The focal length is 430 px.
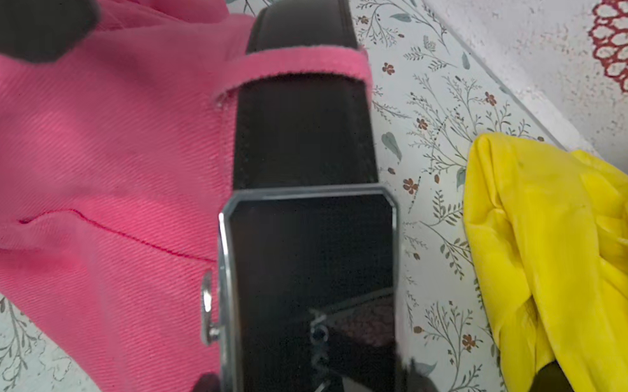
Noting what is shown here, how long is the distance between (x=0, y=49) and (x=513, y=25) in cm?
61.1

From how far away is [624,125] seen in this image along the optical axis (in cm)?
53.2

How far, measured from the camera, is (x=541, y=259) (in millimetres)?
388

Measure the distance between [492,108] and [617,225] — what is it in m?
0.192

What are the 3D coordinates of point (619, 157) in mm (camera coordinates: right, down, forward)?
(399, -49, 555)

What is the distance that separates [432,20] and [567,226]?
31.1cm

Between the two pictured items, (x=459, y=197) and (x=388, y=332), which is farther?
(x=459, y=197)

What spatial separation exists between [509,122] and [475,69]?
79 millimetres

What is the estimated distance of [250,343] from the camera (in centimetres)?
8.5

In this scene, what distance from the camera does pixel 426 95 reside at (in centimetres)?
50.1

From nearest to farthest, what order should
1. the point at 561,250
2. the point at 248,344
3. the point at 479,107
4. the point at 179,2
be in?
the point at 248,344 → the point at 179,2 → the point at 561,250 → the point at 479,107

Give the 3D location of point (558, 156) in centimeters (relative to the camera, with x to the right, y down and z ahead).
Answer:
(26.5, -4.1, 46.0)

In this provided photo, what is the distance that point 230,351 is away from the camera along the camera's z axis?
0.279 feet

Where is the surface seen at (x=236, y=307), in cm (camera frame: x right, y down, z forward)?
(-1.5, 2.0, 8.5)

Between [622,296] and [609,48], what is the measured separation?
0.295 meters

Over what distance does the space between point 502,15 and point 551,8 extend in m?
0.060

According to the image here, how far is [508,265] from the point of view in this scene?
0.401 metres

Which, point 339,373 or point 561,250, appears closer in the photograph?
point 339,373

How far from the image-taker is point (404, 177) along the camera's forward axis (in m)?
0.441

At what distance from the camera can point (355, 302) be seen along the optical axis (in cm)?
9.6

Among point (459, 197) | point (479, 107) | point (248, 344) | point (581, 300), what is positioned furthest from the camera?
point (479, 107)

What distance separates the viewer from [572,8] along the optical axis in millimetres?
499

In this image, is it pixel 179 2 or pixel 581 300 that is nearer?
pixel 179 2
